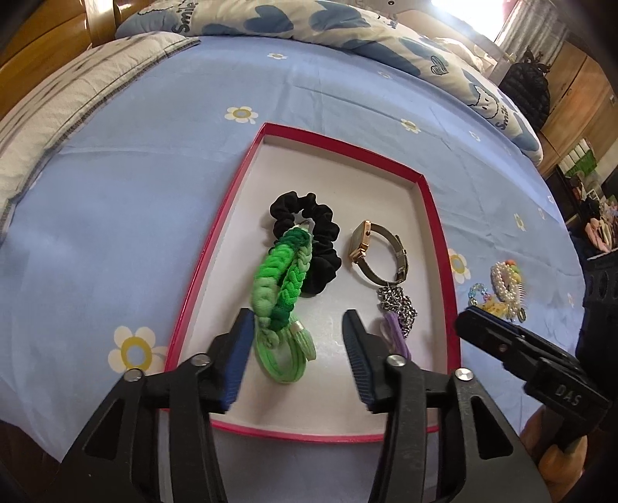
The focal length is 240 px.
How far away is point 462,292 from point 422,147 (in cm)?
26.6

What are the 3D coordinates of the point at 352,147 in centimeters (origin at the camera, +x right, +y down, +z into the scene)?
(6.4, -12.8, 26.0)

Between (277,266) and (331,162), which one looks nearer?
(277,266)

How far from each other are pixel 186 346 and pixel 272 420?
0.252 ft

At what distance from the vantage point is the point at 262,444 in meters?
0.121

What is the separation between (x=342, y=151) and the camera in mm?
265

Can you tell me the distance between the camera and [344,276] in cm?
19.9

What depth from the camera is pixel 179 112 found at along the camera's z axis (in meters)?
0.262

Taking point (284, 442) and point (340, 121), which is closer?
point (284, 442)

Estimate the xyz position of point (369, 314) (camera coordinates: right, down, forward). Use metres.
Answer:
(0.058, 0.049, 0.187)

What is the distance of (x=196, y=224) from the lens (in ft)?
0.622

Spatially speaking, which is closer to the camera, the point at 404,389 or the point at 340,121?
the point at 404,389

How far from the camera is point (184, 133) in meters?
0.243

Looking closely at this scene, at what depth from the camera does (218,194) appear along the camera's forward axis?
0.687ft

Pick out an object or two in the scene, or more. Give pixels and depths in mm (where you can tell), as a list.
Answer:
- gold watch [379,252]: 221 mm
- purple hair tie [394,333]
- black scrunchie [321,236]: 195 mm
- yellow clip [496,308]: 194 mm
- silver chain [398,306]
- green braided band [282,279]

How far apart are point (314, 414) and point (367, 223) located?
160mm

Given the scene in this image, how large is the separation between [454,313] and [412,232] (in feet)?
0.346

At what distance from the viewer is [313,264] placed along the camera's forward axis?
0.588ft
